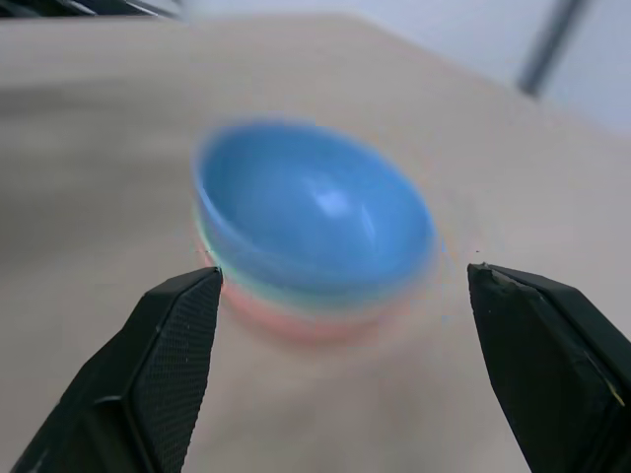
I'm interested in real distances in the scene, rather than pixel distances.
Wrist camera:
point (x=515, y=70) ↔ point (x=356, y=200) distance ... 29.1 in
point (x=515, y=70) observed depth ... 31.7 in
viewer distance to point (x=356, y=200) ... 10.8 in
shallower of point (x=233, y=249) and point (x=504, y=392) ... point (x=504, y=392)
